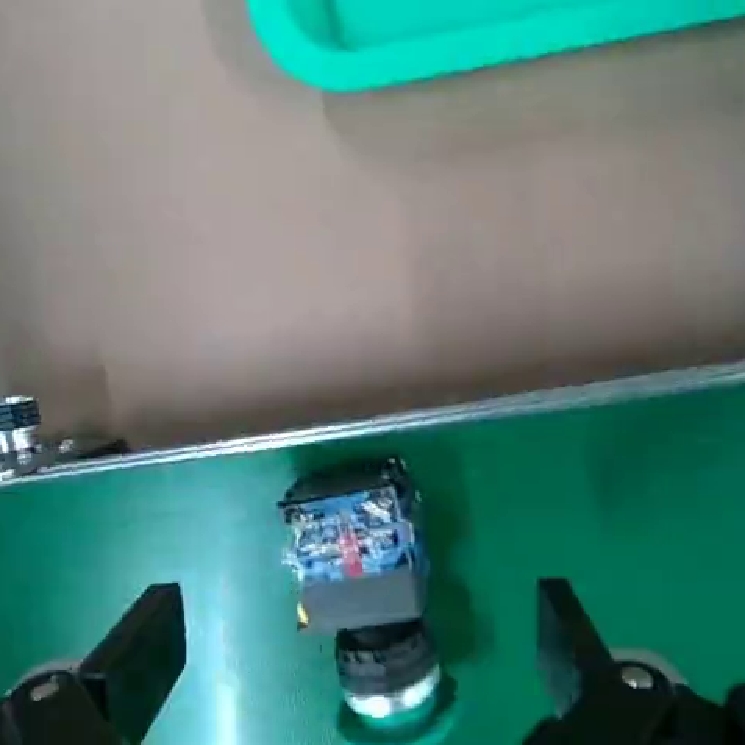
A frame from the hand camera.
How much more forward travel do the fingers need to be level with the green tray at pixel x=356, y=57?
7.7 cm.
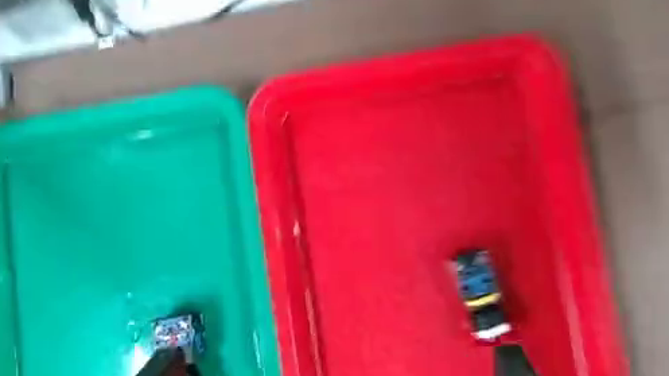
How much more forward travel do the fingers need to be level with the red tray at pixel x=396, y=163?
30.1 cm.
